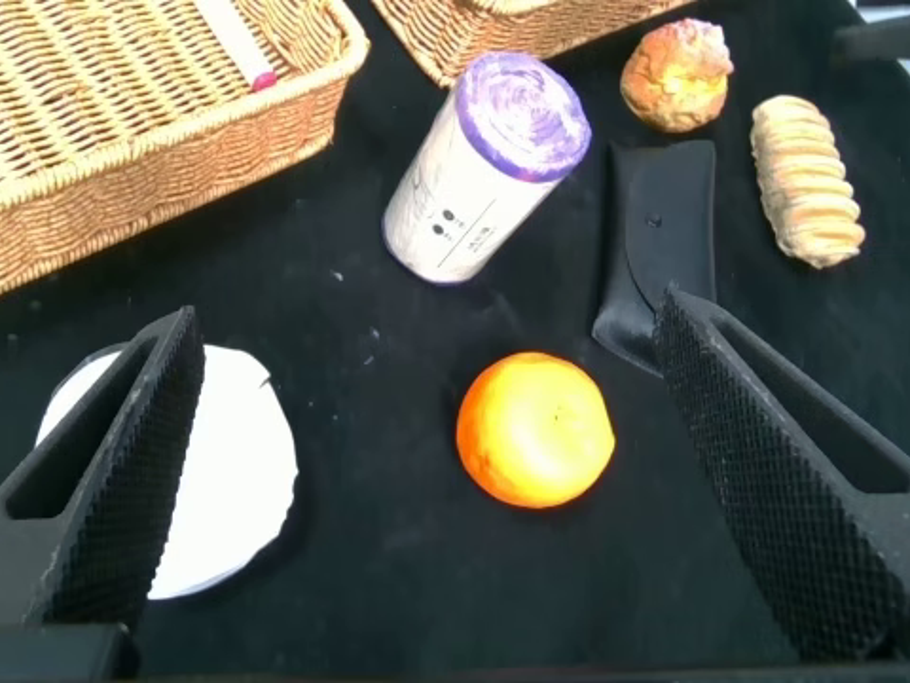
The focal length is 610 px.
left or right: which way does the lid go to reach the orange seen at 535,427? Right
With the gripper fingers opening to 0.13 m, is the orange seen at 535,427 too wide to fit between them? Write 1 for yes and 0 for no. 0
